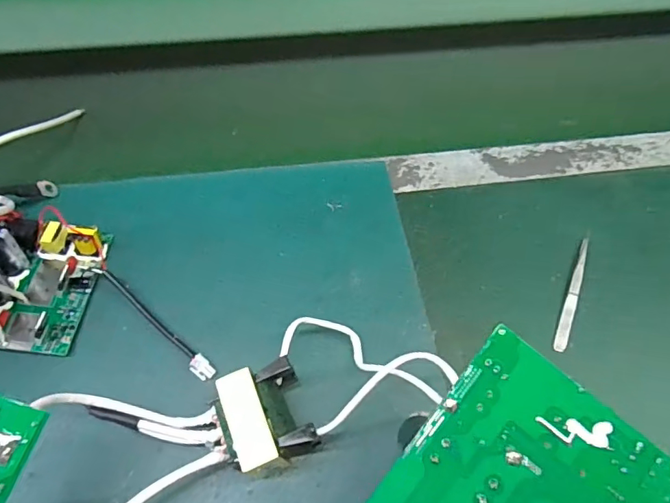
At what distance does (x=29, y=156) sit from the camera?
51.1cm

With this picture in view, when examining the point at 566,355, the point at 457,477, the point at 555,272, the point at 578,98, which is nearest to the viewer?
the point at 457,477

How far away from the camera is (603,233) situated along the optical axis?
50.6 centimetres

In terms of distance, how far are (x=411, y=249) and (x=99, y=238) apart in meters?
0.29

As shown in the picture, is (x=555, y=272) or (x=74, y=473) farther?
(x=555, y=272)

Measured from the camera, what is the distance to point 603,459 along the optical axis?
10.86 inches

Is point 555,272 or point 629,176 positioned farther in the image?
point 629,176

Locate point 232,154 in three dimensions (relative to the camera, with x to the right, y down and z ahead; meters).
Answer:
(-0.115, -0.108, 0.555)

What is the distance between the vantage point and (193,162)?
1.804ft

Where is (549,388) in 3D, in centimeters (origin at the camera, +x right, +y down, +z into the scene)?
(11.8, 7.5, 28.5)

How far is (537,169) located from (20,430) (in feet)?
1.70

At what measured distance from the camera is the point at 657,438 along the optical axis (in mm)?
415

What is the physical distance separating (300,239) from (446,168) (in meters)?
0.18

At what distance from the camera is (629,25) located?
91.3cm

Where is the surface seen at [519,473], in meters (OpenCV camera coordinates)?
(0.097, 0.117, 0.273)

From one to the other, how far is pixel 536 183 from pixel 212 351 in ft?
1.22

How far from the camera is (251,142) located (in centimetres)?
58.2

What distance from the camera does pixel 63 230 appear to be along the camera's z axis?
43.7 cm

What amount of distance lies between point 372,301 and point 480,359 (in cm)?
17.5

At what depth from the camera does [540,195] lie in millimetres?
534

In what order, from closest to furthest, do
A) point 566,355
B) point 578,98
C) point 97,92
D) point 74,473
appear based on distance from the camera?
point 74,473 < point 566,355 < point 97,92 < point 578,98

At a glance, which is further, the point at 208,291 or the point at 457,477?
the point at 208,291

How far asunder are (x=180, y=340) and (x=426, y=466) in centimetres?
23.4
